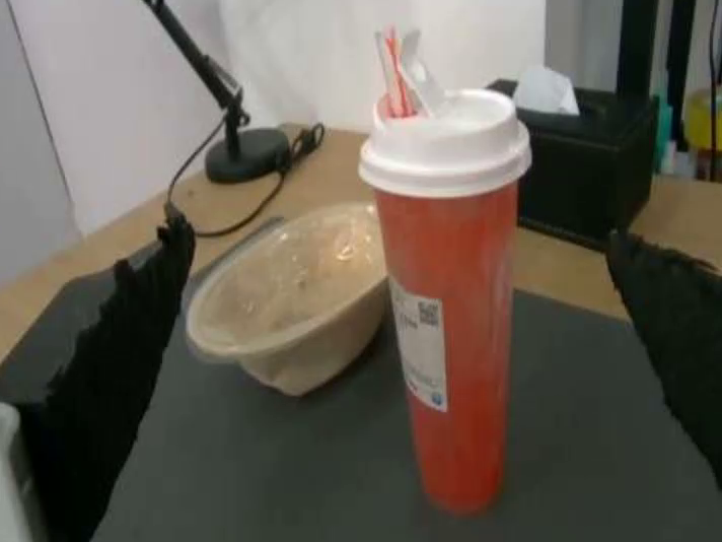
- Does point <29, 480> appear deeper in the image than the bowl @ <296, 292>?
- no
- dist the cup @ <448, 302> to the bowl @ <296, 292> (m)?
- around 0.246 meters
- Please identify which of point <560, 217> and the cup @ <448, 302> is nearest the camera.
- the cup @ <448, 302>
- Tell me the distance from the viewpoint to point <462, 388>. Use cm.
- around 27.6 centimeters
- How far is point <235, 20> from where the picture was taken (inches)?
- around 40.7 inches
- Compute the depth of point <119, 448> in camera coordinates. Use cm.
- around 8.6 centimeters
